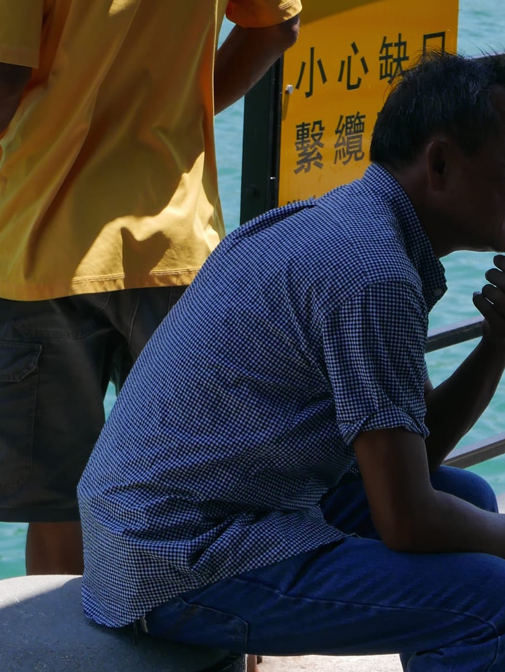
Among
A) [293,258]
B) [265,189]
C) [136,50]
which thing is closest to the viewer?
[293,258]

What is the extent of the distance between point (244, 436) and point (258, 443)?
2 cm

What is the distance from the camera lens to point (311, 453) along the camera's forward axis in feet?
8.07

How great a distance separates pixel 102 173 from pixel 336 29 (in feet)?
2.65

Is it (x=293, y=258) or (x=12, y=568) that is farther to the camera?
(x=12, y=568)

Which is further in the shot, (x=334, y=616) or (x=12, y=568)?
(x=12, y=568)

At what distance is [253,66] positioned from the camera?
3.22 metres

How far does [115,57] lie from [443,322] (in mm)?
8016

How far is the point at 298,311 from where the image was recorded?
2376 millimetres

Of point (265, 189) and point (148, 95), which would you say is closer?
point (148, 95)

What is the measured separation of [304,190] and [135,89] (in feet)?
2.30

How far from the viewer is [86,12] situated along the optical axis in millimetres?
2814

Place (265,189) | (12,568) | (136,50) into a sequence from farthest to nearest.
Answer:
(12,568) → (265,189) → (136,50)

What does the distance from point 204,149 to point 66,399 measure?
0.48 m

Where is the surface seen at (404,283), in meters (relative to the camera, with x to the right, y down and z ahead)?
(0.19, -0.07, 2.33)

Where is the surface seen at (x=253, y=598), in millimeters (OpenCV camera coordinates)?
(1, 353, 2466)

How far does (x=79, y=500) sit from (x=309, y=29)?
48.1 inches

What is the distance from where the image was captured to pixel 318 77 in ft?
11.6

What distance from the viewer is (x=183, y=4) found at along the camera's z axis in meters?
2.92

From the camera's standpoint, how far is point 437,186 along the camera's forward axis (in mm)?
2443

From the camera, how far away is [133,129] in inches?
116

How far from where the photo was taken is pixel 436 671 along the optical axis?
97.0 inches

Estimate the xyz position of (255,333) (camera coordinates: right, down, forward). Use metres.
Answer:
(0.00, 0.00, 2.41)
